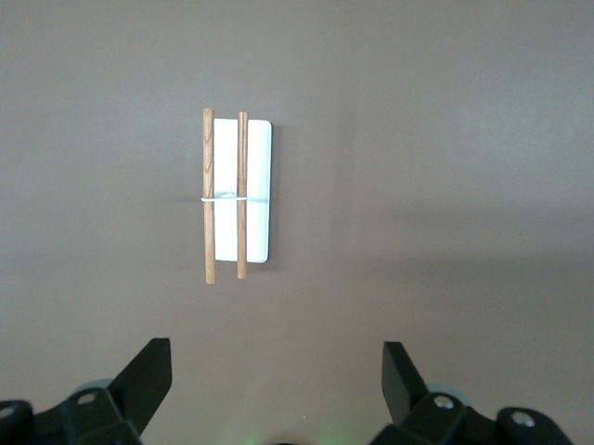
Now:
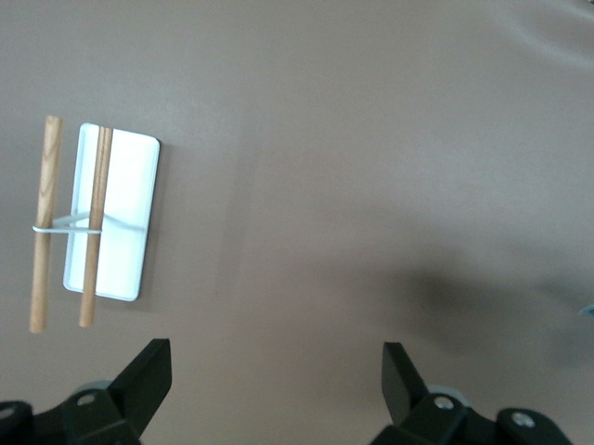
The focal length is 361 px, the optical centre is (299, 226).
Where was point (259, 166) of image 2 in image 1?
[356, 131]
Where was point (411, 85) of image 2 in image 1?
[482, 35]
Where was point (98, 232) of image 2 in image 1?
[245, 198]
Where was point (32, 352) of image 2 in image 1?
[188, 317]
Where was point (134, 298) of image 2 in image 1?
[265, 260]
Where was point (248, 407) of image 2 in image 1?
[372, 345]
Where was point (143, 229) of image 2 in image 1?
[266, 200]
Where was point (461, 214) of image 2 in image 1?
[546, 143]
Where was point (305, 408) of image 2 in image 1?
[423, 341]
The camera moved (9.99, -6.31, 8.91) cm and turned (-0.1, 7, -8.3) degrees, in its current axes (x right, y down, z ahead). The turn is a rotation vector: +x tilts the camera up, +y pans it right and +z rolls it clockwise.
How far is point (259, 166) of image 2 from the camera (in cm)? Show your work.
Match in image 1: (356, 131)
Lens distortion: small
Without the rotation = (356, 131) rotated by (0.1, -7, 8.3) degrees = (325, 138)
Parallax in x = 325 − 259 = 66 px
Pixels from centre = 325 − 299 = 26 px
Depth = (focal length × move right − pixels from centre × move ahead) ÷ parallax = (361 × 9.99 − 26 × 8.91) ÷ 66 = (3606.39 − 231.66) ÷ 66 = 3374.73 ÷ 66 = 51.1 cm
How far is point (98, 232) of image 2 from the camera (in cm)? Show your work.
Match in image 1: (245, 198)
Lens distortion: small
Without the rotation = (245, 198) rotated by (0.1, -7, 8.3) degrees = (204, 186)
Parallax in x = 204 − 98 = 106 px
Pixels from centre = 204 − 299 = -95 px
Depth = (focal length × move right − pixels from centre × move ahead) ÷ parallax = (361 × 9.99 − (-95) × 8.91) ÷ 106 = (3606.39 − (-846.45)) ÷ 106 = 4452.84 ÷ 106 = 42.0 cm
